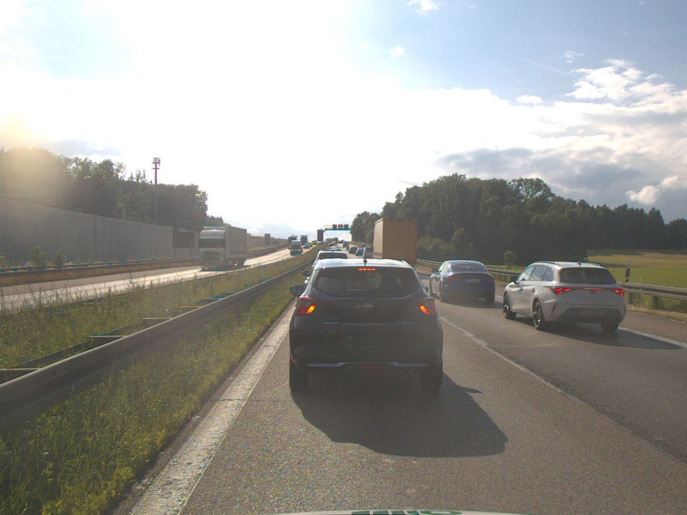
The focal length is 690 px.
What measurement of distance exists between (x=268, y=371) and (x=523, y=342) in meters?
5.31

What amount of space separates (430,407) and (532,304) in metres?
8.99

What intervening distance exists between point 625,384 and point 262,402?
4372mm

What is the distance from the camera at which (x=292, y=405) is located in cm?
742

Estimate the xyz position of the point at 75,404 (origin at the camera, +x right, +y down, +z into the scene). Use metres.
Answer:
(-2.11, 1.11, 5.57)

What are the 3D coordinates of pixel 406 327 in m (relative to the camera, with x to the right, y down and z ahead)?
(0.69, 0.73, 7.51)

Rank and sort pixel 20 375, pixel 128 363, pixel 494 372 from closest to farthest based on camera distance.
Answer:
pixel 20 375 < pixel 128 363 < pixel 494 372

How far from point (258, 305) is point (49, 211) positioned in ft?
171

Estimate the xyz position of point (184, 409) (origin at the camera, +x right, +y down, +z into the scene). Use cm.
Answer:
(-155, 142, 684)

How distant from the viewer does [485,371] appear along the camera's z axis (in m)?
9.14

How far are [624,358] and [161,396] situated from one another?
712 centimetres

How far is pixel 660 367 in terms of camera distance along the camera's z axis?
32.0 feet

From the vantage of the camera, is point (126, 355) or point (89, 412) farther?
point (126, 355)

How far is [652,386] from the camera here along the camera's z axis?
26.8ft

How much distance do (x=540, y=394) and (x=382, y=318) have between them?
2019 millimetres

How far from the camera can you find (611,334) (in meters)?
14.2

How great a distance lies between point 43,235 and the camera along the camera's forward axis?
60.3m

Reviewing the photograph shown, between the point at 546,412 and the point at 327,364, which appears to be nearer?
the point at 546,412

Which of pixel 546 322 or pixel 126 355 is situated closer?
pixel 126 355

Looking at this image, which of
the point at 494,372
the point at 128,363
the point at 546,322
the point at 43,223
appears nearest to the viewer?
the point at 128,363

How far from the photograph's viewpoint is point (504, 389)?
803 cm

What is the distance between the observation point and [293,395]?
296 inches

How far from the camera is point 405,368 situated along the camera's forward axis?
735cm
